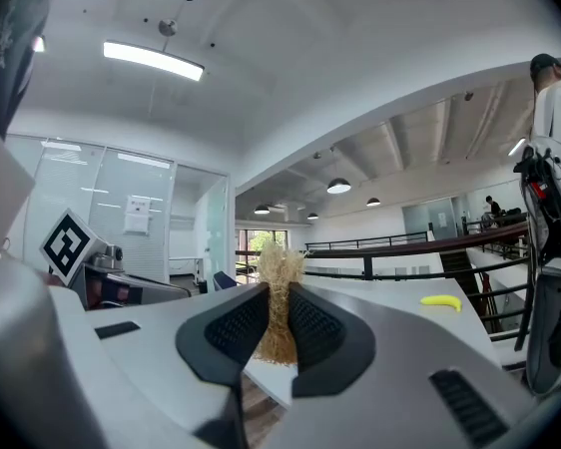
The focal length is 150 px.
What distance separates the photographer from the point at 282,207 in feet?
19.51

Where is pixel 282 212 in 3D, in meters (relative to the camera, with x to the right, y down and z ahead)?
(0.102, -0.513, 6.174)

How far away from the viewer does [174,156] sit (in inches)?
81.03

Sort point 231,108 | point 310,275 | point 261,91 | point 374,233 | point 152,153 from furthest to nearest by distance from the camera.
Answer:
point 374,233 → point 231,108 → point 261,91 → point 152,153 → point 310,275

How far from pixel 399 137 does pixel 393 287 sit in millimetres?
4769

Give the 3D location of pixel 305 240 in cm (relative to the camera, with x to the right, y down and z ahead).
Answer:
(133.8, 87.9, 787.8)

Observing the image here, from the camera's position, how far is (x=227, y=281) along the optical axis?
152.4 cm

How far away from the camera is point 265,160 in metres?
2.22

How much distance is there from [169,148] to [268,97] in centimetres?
198.0

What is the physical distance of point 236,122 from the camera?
282.2 centimetres

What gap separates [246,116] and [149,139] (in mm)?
1911

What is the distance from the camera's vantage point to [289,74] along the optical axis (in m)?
1.84

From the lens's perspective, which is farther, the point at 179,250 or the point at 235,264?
the point at 179,250

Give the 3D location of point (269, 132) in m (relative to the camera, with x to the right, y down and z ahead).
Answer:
(-0.197, -1.535, 2.232)

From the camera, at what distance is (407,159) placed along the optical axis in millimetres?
4206

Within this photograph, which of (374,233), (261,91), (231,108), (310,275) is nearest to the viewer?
(310,275)

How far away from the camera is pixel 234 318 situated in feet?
0.24

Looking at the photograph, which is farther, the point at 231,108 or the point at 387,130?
the point at 387,130

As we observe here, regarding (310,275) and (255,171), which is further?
(255,171)

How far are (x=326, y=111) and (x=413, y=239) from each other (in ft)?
20.84

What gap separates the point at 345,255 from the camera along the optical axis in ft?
4.20

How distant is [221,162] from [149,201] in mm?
1443

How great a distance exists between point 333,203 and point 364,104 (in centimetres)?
637.4
